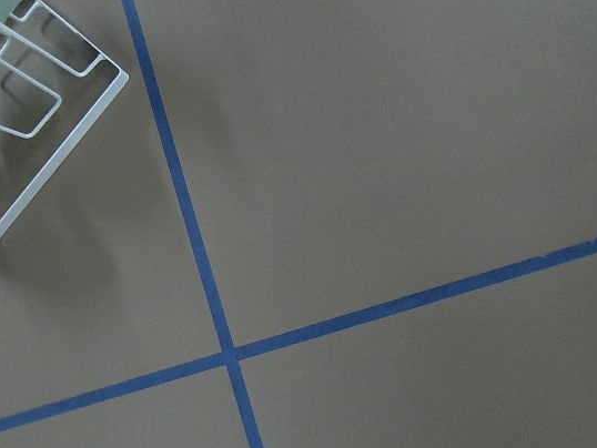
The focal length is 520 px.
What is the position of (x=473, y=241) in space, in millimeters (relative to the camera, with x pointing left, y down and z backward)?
(-125, 12, -374)

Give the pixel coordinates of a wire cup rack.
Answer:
(42, 171)

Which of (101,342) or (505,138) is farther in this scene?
(101,342)

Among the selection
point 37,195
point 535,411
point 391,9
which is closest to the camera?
point 535,411

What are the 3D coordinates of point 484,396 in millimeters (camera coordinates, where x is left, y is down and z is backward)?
(-130, 120, -362)

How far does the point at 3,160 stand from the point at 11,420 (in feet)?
0.712

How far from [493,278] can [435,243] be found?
0.152 feet

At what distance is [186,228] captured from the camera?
15.93 inches

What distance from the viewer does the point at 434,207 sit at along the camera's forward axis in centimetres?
38.0

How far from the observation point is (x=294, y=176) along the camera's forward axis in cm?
39.6

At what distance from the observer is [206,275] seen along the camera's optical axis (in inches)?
15.69

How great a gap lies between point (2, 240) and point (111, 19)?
207 mm

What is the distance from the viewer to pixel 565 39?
379 mm

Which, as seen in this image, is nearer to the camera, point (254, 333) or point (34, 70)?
point (254, 333)

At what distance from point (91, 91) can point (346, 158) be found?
0.220m

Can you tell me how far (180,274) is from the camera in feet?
1.318

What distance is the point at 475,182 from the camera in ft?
1.238

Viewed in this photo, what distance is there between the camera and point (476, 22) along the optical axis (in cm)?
38.9
